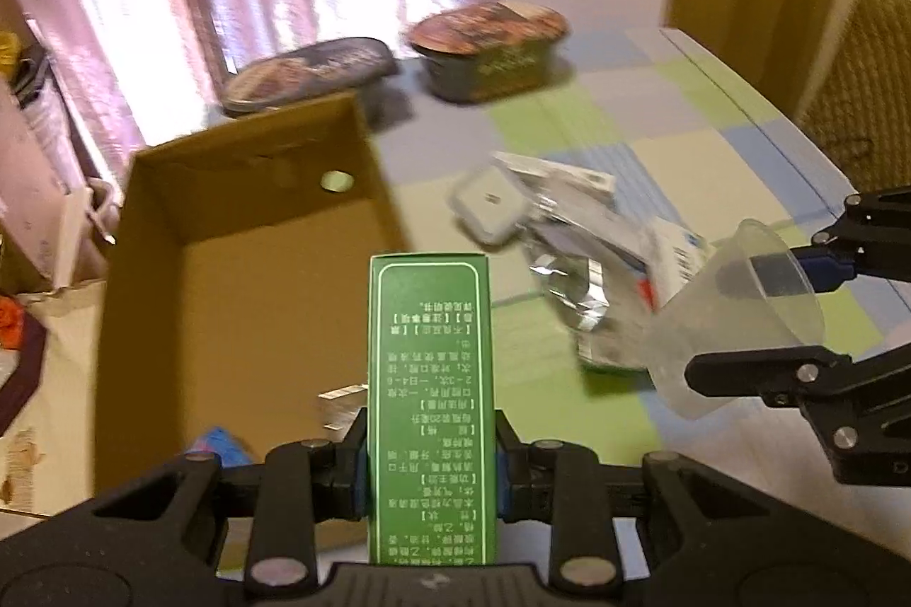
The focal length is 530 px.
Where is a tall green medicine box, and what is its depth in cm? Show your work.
Pixel: (427, 401)
Edge pixels: (367, 409), (494, 409)
Apparent span = 494 − 367 = 127 px
Actual span ≈ 3.0 cm
Depth = focal length × actual span / apparent span = 530 × 3.0 / 127 = 12.5 cm
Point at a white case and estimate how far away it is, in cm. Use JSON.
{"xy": [493, 202], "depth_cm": 47.2}
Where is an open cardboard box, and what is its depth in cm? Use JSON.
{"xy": [247, 295], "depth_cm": 46.8}
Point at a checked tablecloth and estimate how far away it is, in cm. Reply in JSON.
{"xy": [694, 83], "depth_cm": 67.1}
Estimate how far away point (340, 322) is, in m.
0.45
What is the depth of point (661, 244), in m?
0.43
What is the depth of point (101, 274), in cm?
126.4
